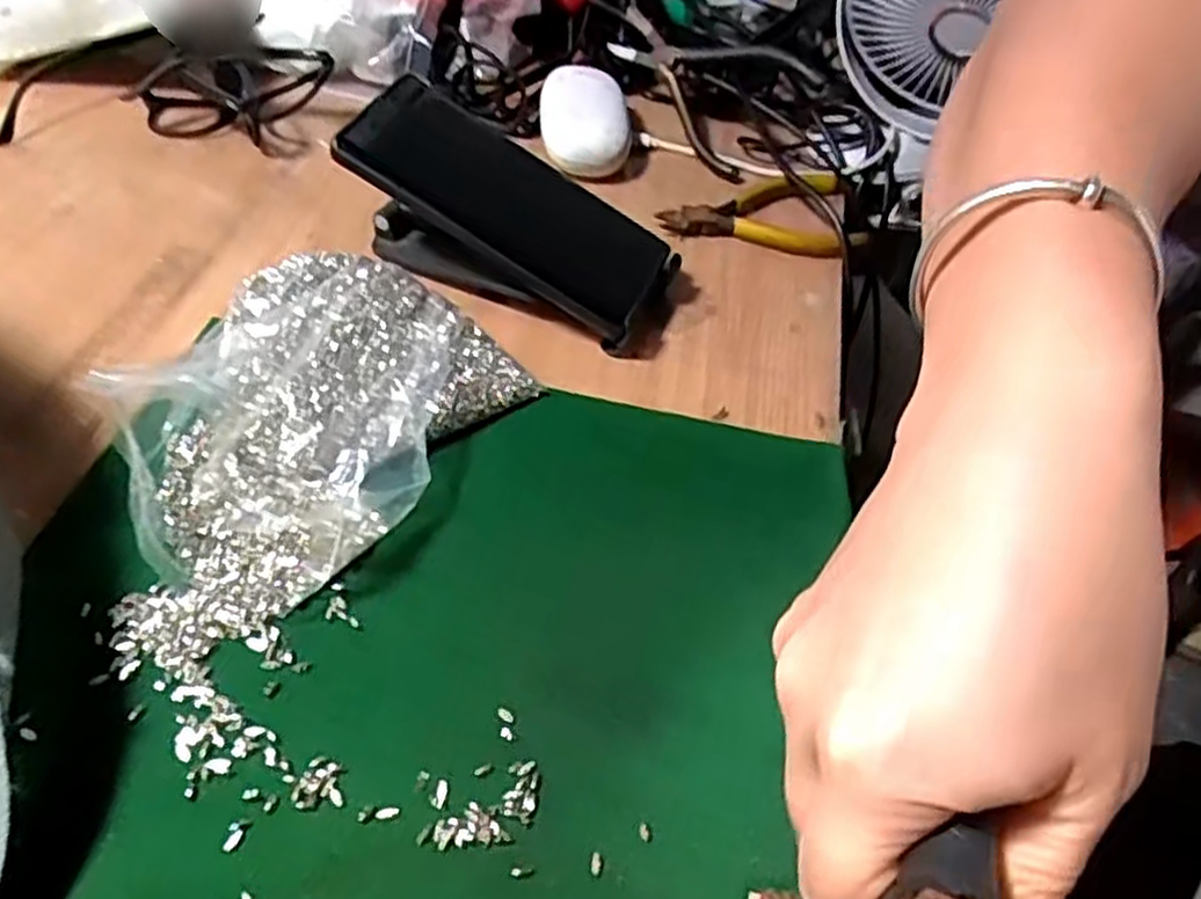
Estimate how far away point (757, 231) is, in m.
0.52
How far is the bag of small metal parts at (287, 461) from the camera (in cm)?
36.9
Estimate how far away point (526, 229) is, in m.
0.40
